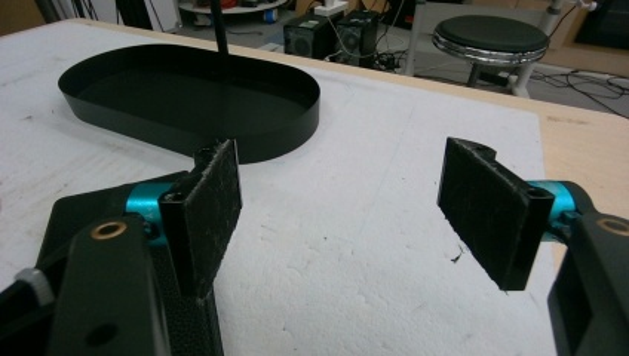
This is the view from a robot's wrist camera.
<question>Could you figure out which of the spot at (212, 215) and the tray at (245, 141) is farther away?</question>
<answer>The tray at (245, 141).</answer>
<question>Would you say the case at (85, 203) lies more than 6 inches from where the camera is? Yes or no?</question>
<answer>Yes.</answer>
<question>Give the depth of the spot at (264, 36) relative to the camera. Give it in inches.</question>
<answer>103 inches.</answer>
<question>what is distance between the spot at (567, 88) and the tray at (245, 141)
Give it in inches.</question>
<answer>85 inches.</answer>
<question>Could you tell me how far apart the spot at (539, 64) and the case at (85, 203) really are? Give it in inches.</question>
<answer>98 inches.</answer>
